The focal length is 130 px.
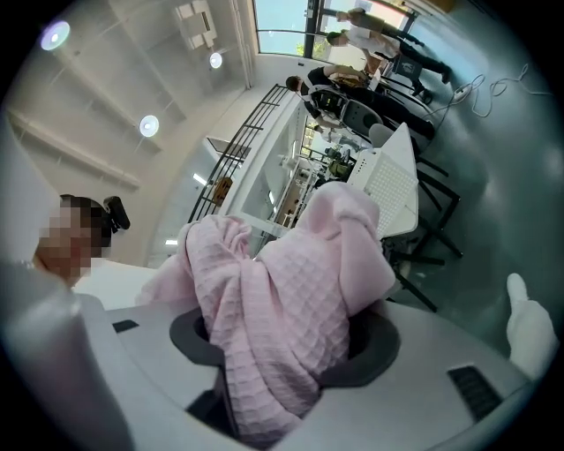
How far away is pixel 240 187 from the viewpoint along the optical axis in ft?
10.71

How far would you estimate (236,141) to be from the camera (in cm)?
373.8

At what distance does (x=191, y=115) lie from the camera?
3.61 metres

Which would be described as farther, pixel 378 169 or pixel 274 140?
pixel 274 140

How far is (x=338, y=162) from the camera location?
8.459 ft

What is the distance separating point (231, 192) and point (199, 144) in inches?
115.58

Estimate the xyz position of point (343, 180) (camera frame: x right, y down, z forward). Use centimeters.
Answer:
(101.7, -74.0, 203.1)

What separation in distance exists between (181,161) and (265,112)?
3358mm

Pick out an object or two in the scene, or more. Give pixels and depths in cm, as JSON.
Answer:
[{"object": "basket", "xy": [394, 189], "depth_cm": 42.3}]

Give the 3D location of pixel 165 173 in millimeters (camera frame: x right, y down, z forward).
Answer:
(-4047, -1809, 3600)

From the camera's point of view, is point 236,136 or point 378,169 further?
point 236,136

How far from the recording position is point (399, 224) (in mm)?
436

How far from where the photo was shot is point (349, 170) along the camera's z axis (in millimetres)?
2027

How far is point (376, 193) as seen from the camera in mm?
450

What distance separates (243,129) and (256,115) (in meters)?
0.73

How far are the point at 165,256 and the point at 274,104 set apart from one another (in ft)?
25.30

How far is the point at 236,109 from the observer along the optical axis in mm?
3951
